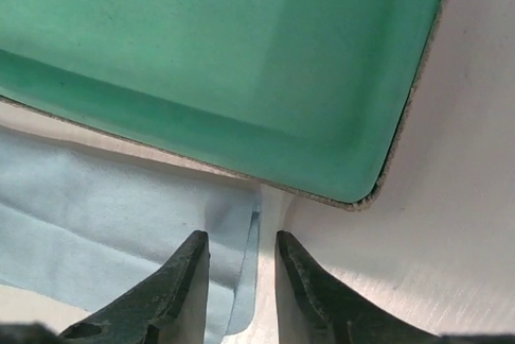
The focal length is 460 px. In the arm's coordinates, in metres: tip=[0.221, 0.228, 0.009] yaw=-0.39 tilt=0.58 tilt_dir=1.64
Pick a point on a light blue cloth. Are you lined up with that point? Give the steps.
Light blue cloth: pixel (63, 224)
Where the gripper would land: (245, 232)
Gap right in the picture ≈ -0.073 m
Gap up in the picture ≈ -0.007 m
Picture right, in the arm's axes = (cos(yaw), sin(yaw)) = (cos(-0.39), sin(-0.39)) = (0.925, -0.380)
Picture up, in the arm's axes = (-sin(yaw), cos(yaw)) = (0.380, 0.925)
Move = gap right * picture right + gap up * picture up = -0.073 * (0.925, -0.380) + (-0.007) * (0.380, 0.925) = (-0.070, 0.021) m
Target = tip + move = (0.221, 0.228) + (-0.070, 0.021) = (0.151, 0.249) m
Distance to move = sqrt((-0.070)^2 + 0.021^2) = 0.073 m
Lined up (within 0.02 m)? 0.073 >= 0.02, so no
